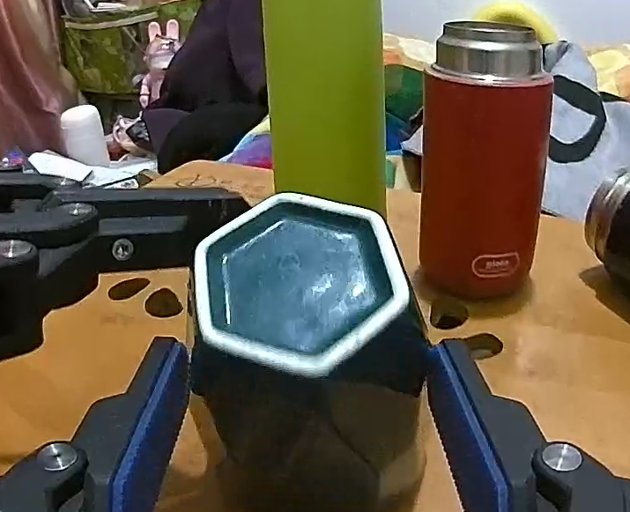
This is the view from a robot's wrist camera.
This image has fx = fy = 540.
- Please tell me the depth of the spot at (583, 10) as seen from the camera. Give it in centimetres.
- Approximately 142.6 centimetres
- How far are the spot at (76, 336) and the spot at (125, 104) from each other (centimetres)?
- Approximately 178.9 centimetres
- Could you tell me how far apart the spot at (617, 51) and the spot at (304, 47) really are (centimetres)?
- Approximately 89.6 centimetres
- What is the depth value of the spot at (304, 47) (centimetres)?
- Approximately 24.9 centimetres
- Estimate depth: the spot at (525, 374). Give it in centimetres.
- Approximately 21.2 centimetres
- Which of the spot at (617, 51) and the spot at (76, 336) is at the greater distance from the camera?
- The spot at (617, 51)
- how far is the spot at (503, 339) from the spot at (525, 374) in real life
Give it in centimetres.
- Approximately 2.4 centimetres
